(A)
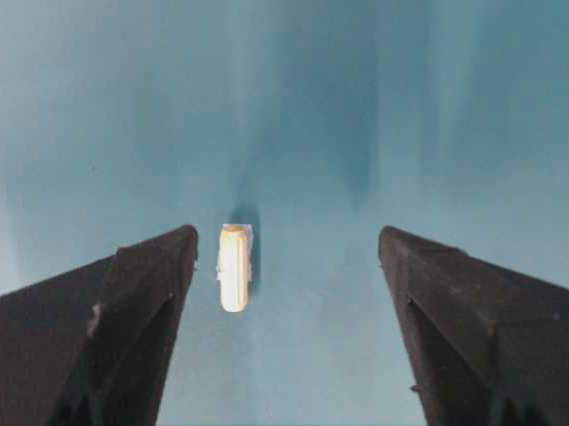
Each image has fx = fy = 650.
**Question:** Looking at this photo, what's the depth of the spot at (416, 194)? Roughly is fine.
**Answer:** 17cm.

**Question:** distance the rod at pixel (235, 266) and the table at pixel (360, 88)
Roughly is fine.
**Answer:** 6cm.

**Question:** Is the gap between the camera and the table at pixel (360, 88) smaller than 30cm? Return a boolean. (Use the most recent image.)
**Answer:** True

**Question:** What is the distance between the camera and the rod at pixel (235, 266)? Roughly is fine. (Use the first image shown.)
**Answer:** 17cm.

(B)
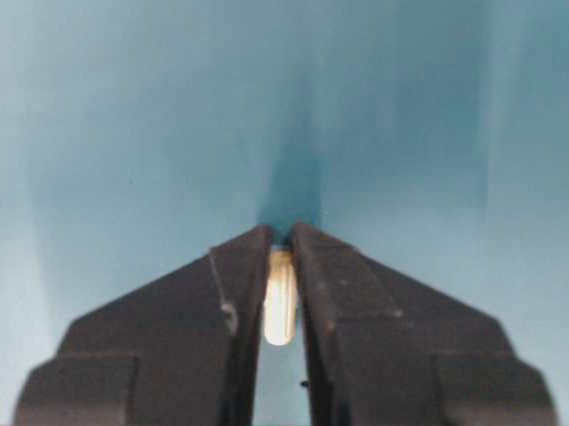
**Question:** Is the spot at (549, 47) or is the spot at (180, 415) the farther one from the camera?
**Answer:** The spot at (549, 47).

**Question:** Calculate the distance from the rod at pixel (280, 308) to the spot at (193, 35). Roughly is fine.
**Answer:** 6cm.

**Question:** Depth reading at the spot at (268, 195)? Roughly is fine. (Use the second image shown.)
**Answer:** 15cm.

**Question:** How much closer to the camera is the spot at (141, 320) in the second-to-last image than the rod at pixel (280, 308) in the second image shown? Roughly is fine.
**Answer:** 3cm.

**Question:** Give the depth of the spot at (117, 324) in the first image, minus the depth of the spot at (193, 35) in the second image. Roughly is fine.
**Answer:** -4cm.

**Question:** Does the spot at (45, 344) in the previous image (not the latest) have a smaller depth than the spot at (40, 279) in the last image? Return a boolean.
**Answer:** True

